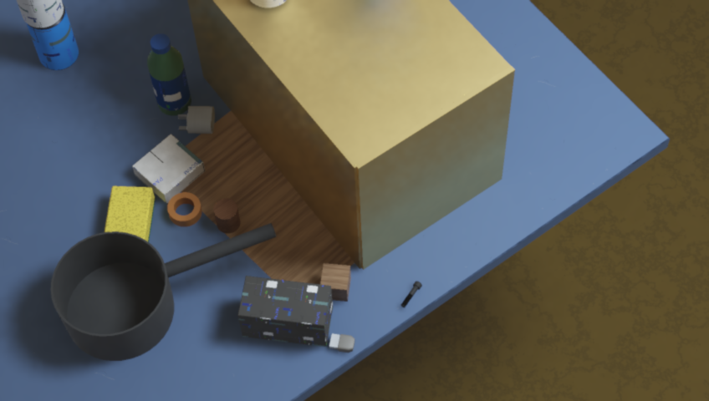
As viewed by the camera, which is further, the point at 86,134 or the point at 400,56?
the point at 86,134

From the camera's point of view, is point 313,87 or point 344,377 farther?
point 344,377

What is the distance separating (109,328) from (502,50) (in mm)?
789

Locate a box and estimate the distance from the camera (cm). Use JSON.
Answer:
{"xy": [285, 311], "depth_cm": 212.5}

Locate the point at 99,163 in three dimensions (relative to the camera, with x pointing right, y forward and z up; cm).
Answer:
(-40.8, 234.7, 5.9)

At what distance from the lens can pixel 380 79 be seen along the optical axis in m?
2.047

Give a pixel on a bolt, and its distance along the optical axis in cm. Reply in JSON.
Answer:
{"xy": [411, 293], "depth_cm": 220.7}

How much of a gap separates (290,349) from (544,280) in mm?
1125

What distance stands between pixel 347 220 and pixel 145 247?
306 millimetres

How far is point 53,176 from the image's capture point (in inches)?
92.00

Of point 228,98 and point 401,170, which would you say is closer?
point 401,170

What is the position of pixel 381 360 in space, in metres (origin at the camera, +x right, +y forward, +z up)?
(0.057, 3.099, -0.338)

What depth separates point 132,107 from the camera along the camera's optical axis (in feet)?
7.867

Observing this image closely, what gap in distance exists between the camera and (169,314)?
217.9 centimetres

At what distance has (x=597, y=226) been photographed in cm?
324.3

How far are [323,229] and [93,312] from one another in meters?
0.373

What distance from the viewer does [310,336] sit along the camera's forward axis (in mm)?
2152

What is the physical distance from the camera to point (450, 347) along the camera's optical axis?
310.9 centimetres

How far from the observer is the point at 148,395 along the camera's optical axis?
2.148 metres
